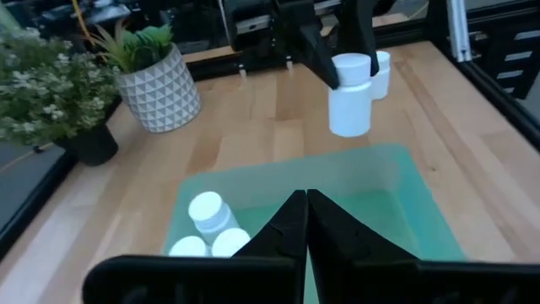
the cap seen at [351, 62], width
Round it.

1 inch

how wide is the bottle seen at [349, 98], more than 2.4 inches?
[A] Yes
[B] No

B

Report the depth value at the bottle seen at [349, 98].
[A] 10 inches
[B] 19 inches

A

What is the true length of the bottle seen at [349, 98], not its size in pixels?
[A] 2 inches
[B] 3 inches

B

